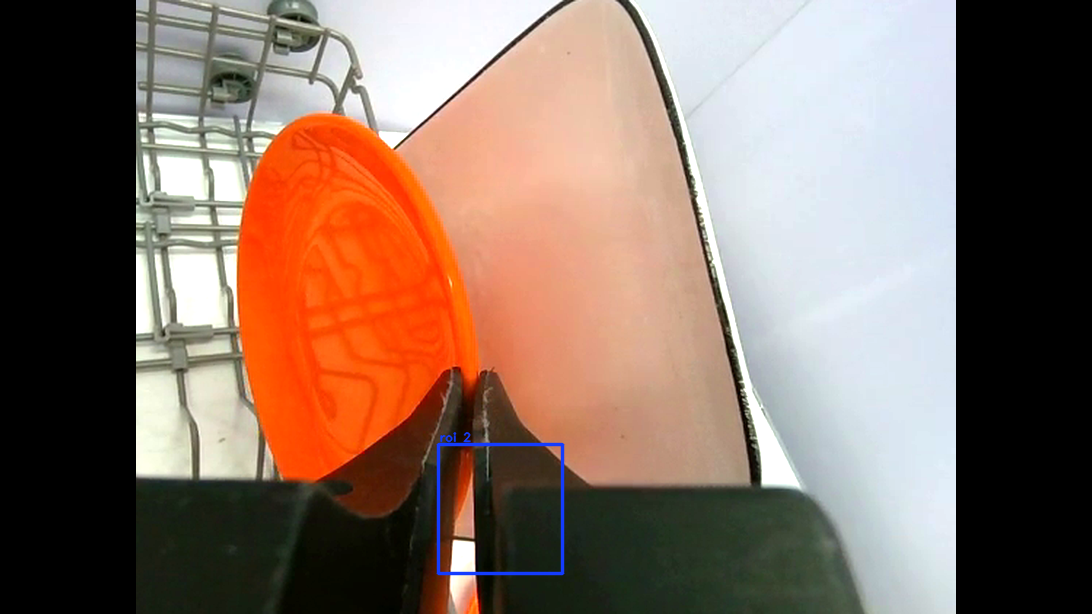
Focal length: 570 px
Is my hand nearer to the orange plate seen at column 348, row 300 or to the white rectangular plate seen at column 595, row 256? the white rectangular plate
